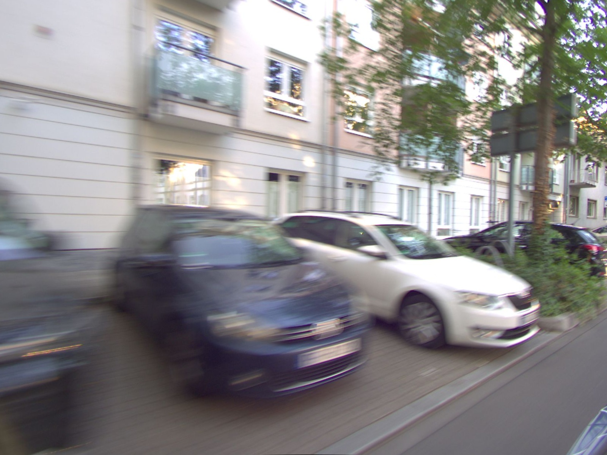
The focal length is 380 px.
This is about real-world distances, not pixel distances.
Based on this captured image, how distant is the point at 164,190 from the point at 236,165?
5.96 feet

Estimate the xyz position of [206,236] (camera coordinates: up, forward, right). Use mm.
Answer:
(-128, 5576, -1421)

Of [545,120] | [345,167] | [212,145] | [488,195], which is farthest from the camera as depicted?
[488,195]

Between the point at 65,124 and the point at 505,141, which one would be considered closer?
the point at 65,124

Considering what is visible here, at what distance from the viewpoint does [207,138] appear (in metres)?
8.88

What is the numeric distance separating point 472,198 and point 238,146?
39.9 feet

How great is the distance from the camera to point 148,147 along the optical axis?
8042 millimetres

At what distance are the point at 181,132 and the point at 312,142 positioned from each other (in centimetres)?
385

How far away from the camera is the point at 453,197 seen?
16.5 m

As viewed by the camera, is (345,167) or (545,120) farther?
(345,167)

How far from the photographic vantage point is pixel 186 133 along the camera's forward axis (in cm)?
854

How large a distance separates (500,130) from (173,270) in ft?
32.8

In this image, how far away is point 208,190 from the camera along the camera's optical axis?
9116 millimetres

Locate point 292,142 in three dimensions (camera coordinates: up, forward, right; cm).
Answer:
(228, 1043, -32)

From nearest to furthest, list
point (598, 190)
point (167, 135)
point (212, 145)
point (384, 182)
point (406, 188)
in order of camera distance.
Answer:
point (167, 135) < point (212, 145) < point (384, 182) < point (406, 188) < point (598, 190)

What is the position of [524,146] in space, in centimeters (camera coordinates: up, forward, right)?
(176, 839, 500)

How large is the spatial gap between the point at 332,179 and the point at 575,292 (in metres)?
6.90

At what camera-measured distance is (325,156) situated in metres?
11.1

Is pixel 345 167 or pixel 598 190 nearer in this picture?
pixel 345 167

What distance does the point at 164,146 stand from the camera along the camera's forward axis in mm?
8228

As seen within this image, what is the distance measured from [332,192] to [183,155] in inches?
183

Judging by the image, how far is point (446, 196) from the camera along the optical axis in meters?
16.2

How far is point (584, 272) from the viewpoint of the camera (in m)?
6.75
